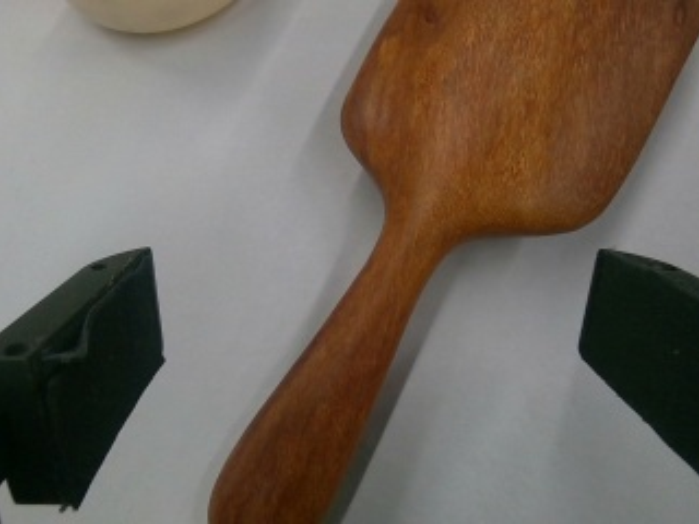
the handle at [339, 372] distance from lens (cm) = 12.7
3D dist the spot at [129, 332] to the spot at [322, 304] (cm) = 8.5
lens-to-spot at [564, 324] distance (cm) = 15.3
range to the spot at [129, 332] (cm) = 8.3
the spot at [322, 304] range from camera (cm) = 16.2
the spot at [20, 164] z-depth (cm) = 19.7
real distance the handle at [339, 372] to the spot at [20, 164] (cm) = 17.3
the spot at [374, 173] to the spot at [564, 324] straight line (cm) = 7.6
